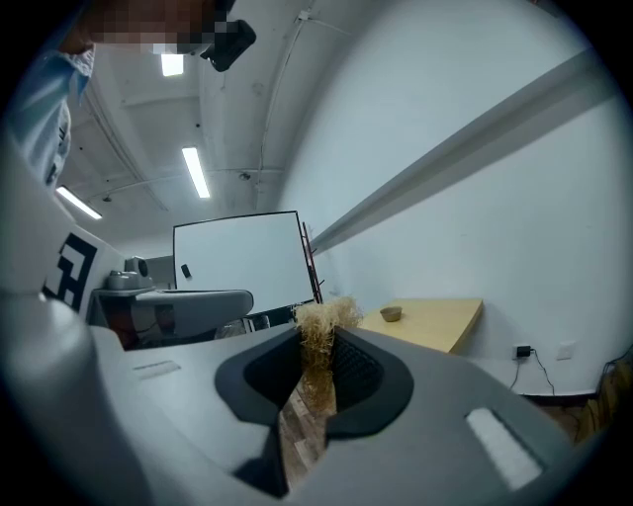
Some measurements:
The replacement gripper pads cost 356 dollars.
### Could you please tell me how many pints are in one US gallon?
8 pints

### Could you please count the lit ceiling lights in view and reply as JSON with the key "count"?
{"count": 3}

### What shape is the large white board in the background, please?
Rectangular

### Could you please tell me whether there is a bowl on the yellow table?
Yes, there is.

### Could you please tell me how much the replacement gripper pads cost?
The replacement gripper pads cost 356 dollars.

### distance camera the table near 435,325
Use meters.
0.48 m

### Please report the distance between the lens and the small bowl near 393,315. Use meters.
0.65 m

